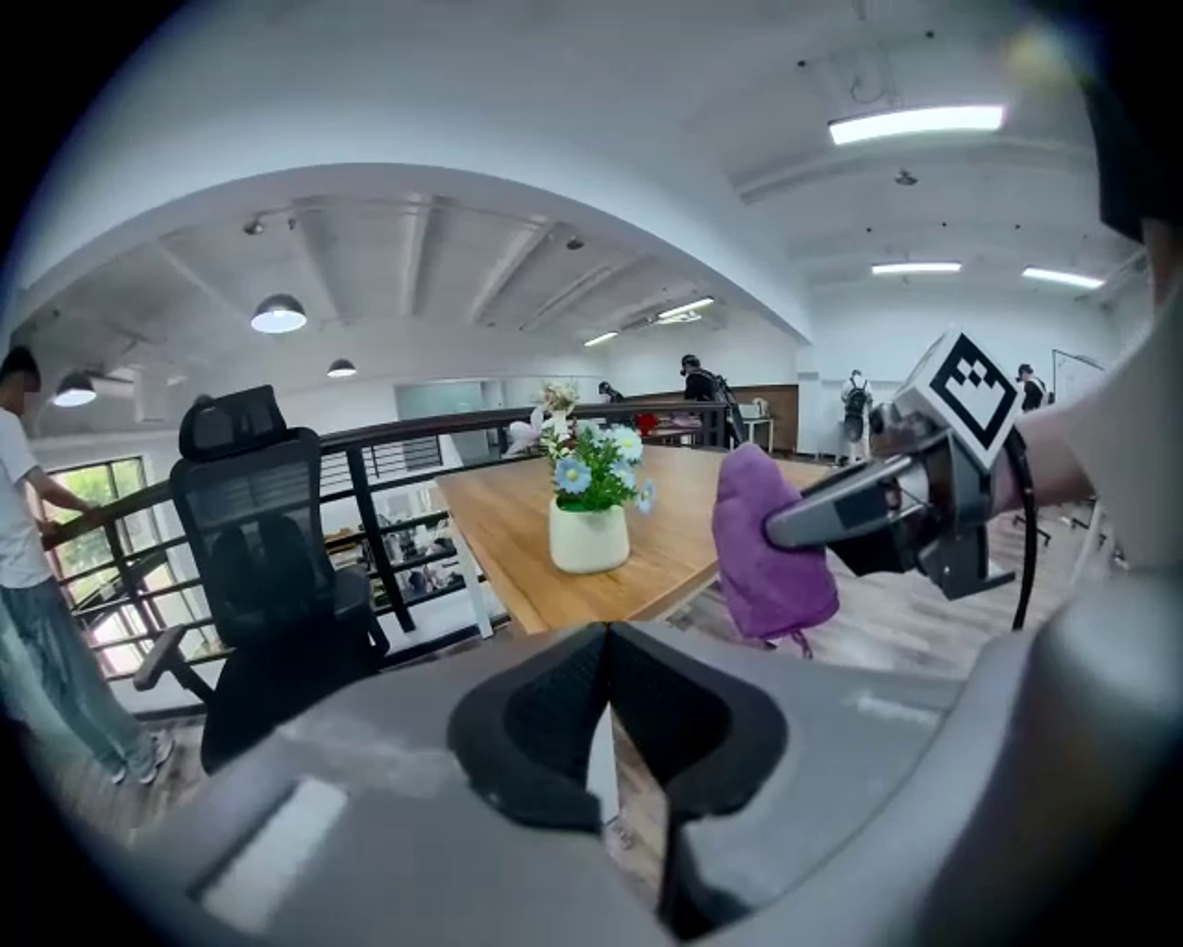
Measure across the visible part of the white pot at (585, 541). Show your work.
Actual size ≈ 9.5 cm
Edge pixels: (549, 536), (627, 536)
Size in pixels = 627 - 549 = 78 px
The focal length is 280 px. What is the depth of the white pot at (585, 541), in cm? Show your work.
Distance = focal length × actual size / size in pixels = 280 × 9.5 / 78 = 34.1 cm
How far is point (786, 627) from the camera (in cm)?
16.7
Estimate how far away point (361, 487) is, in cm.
89.4
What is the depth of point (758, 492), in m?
0.188
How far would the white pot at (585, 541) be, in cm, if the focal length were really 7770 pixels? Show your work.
Distance = focal length × actual size / size in pixels = 7770 × 9.5 / 78 = 946.3 cm
